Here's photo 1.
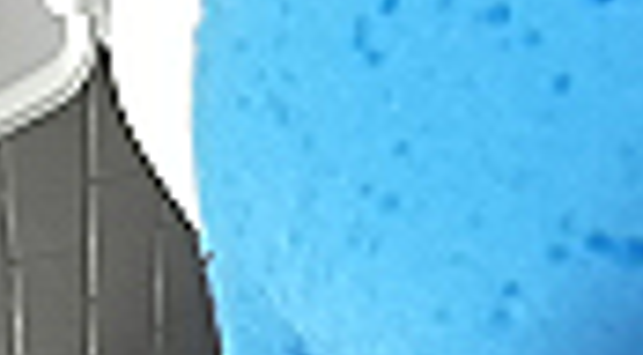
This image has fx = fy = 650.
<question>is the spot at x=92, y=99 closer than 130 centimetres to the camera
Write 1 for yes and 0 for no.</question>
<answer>1</answer>
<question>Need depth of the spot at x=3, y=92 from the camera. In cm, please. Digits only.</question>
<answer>30.7</answer>
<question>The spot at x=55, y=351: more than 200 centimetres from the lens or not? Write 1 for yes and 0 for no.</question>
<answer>0</answer>
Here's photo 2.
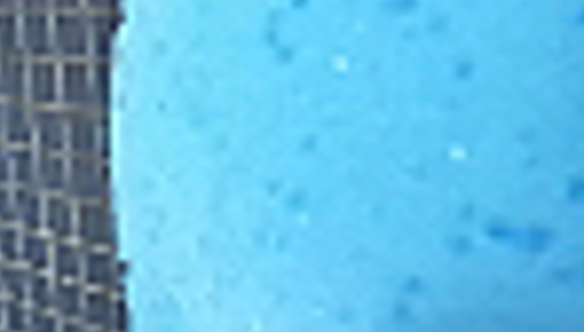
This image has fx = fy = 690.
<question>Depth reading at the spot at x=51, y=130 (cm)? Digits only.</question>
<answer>75.0</answer>
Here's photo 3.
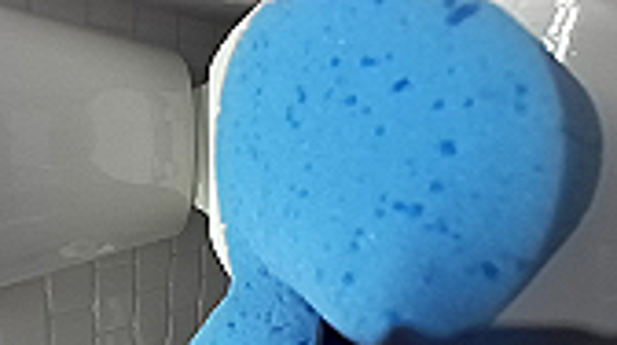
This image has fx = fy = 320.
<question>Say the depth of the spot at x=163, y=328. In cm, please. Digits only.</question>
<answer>79.6</answer>
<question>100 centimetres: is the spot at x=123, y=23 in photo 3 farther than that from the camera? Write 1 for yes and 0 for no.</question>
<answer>0</answer>
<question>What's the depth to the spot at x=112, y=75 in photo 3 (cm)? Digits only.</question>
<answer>44.0</answer>
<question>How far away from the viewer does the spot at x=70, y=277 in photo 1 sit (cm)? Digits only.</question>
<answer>73.4</answer>
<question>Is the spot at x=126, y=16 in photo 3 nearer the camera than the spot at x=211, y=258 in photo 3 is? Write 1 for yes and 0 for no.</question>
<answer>1</answer>
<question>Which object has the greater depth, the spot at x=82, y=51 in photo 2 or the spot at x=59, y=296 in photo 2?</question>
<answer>spot at x=59, y=296 in photo 2</answer>
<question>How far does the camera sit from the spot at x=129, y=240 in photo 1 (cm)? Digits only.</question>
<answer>75.8</answer>
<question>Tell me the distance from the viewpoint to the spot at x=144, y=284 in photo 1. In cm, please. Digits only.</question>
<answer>80.5</answer>
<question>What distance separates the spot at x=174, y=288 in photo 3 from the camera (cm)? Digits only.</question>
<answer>78.6</answer>
